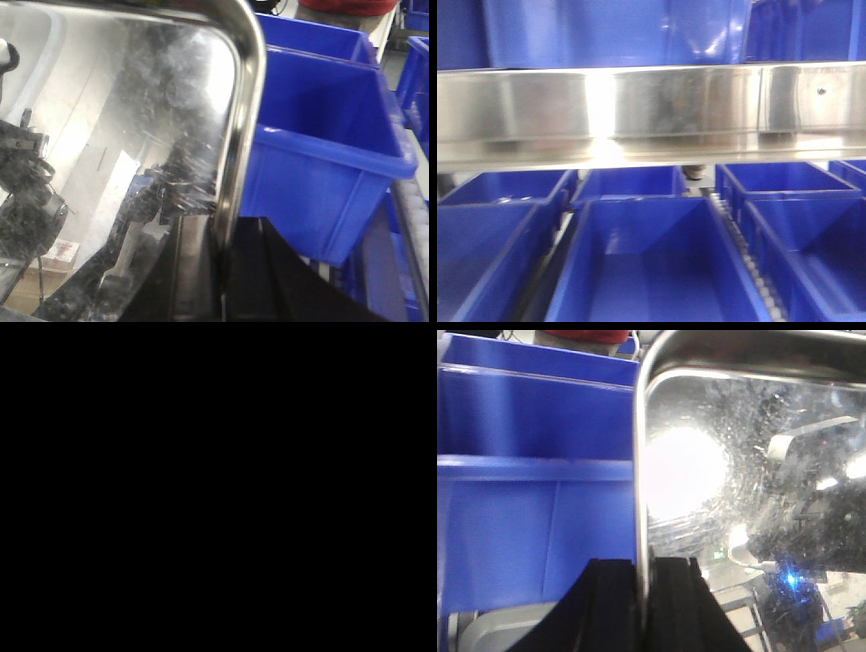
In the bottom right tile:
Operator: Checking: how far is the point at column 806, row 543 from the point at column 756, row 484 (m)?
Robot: approximately 0.041 meters
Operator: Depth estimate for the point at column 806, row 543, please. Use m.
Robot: approximately 0.192 meters
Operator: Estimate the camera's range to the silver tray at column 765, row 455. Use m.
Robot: approximately 0.177 meters
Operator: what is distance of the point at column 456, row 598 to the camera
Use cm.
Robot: approximately 39.2 centimeters
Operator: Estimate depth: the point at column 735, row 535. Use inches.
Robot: approximately 6.9 inches
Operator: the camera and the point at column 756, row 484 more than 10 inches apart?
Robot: no
